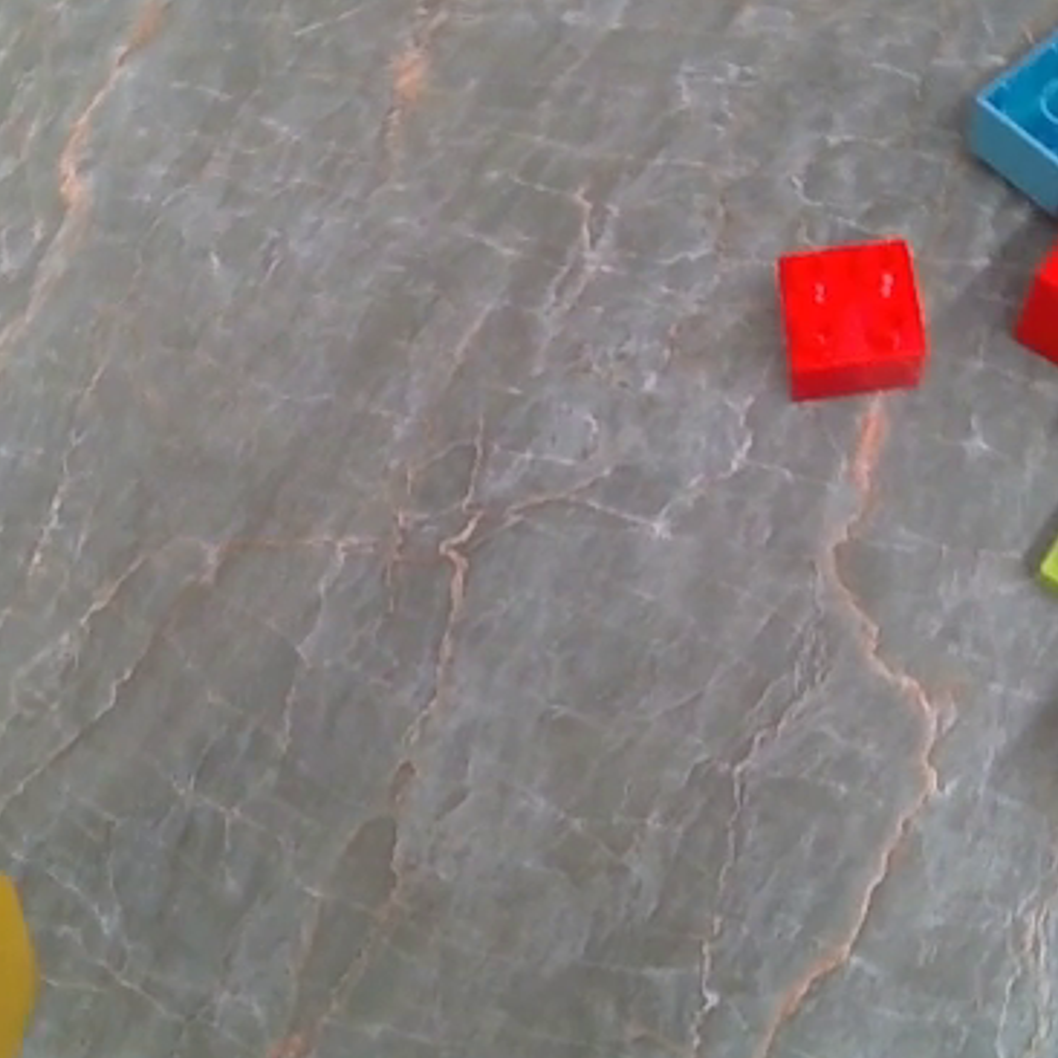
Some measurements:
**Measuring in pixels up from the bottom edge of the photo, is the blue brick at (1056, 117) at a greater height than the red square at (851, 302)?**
yes

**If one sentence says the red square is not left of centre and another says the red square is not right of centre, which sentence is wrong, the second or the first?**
the second

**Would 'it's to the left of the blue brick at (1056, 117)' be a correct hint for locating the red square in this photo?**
yes

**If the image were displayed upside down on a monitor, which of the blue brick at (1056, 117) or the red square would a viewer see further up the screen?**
the red square

